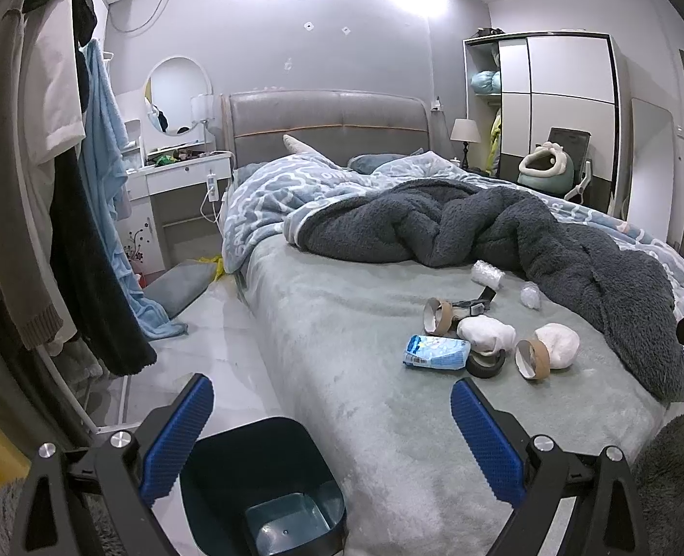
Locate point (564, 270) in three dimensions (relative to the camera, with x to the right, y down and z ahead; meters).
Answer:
(0.409, -0.019, 0.436)

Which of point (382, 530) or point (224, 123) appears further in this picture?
point (224, 123)

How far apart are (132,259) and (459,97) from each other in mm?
2915

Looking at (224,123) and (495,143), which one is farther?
(495,143)

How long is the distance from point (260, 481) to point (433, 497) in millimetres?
440

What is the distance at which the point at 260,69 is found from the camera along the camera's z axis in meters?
1.57

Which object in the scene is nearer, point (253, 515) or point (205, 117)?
point (253, 515)

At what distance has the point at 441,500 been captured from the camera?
186mm

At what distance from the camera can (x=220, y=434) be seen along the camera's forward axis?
40.2 cm

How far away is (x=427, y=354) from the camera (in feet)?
1.02

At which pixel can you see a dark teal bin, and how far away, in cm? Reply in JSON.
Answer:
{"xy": [260, 497], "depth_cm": 49.7}

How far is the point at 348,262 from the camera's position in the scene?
23.97 inches

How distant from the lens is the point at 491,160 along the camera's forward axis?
240.9cm

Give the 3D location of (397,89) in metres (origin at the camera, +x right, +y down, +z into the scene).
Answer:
(0.452, -1.503, 2.010)

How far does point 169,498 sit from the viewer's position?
19.13 inches

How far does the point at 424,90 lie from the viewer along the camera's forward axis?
2.10 meters

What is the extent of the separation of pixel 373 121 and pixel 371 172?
1.584 feet

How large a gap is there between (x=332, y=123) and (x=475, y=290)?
66.11 inches
